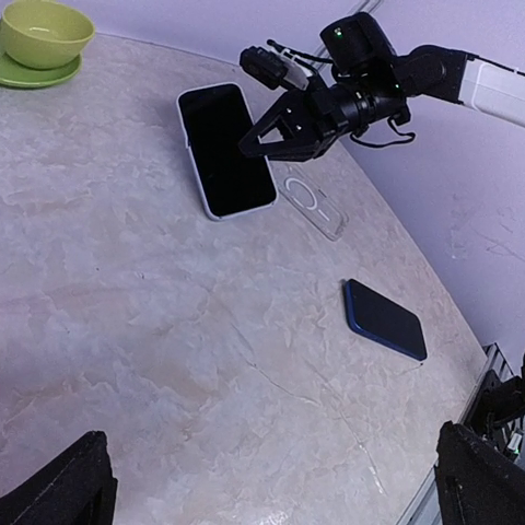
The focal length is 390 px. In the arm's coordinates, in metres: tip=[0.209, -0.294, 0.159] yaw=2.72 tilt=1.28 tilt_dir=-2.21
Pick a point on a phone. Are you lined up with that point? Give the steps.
Phone: at (237, 185)
Where the gripper would land if lowered vertically: (118, 499)
Gap right in the image ≈ 0.047 m
Gap up in the image ≈ 0.296 m
Image right, in the arm's axes = (cos(yaw), sin(yaw)) = (cos(2.72), sin(2.72)) = (-0.912, 0.409)
Image up, in the arm's axes = (-sin(yaw), cos(yaw)) = (-0.409, -0.912)
Move = gap right · image right + gap up · image up = 0.047 · (-0.912, 0.409) + 0.296 · (-0.409, -0.912) = (-0.164, -0.251) m
Goal = tip + move = (0.209, -0.294) + (-0.164, -0.251) = (0.045, -0.545) m
Length of the move = √((-0.164)² + (-0.251)²) = 0.300 m
Lined up (within 0.02 m)? 0.300 ≥ 0.02, so no
